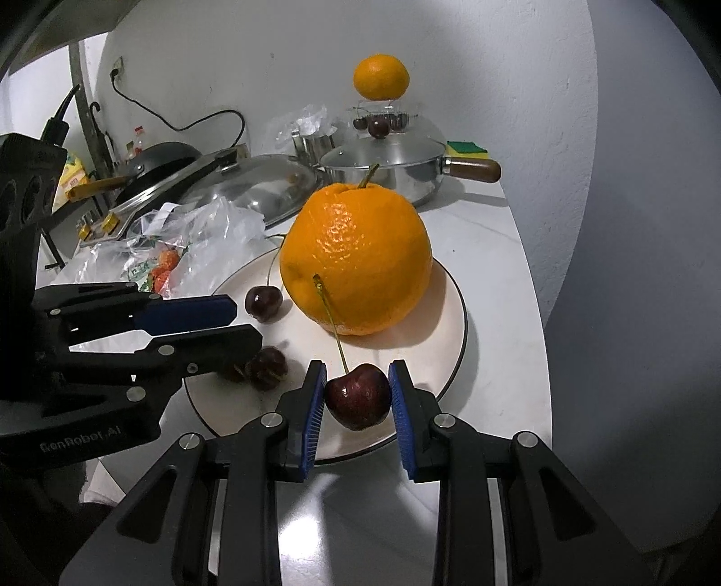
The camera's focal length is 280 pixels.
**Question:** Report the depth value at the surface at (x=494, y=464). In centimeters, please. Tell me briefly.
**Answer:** Estimated at 6.1 cm.

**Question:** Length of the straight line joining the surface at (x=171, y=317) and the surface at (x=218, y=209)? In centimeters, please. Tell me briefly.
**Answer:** My estimate is 17.3 cm.

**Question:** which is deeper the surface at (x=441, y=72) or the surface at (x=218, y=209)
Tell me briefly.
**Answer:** The surface at (x=441, y=72) is deeper.

